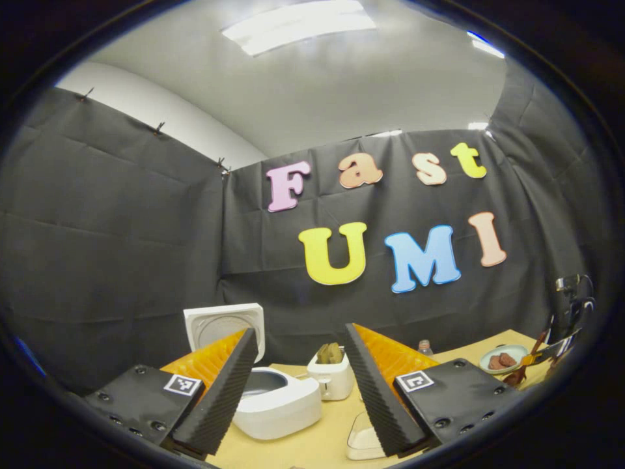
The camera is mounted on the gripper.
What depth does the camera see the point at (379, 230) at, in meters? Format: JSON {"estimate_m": 1.010}
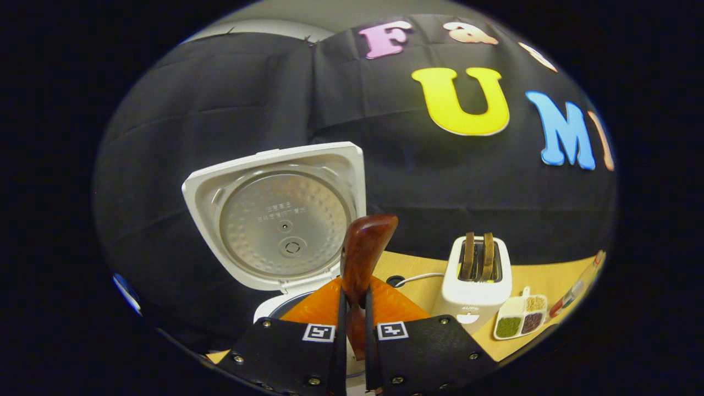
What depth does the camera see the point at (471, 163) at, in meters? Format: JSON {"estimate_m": 0.472}
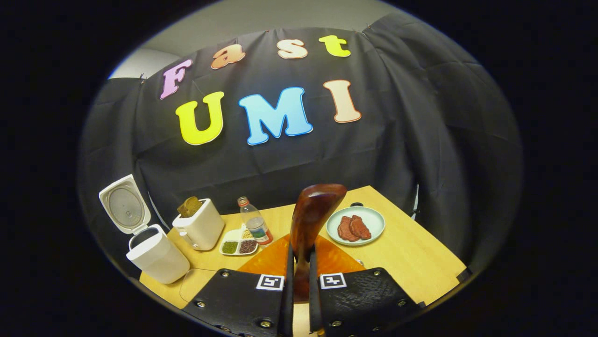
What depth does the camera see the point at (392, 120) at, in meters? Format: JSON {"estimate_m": 0.691}
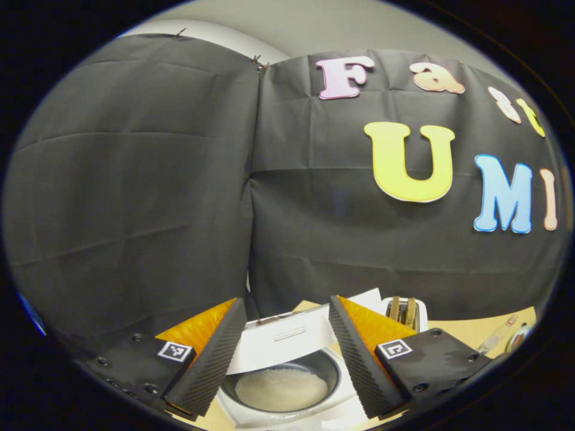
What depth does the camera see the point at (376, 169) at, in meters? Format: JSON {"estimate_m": 0.612}
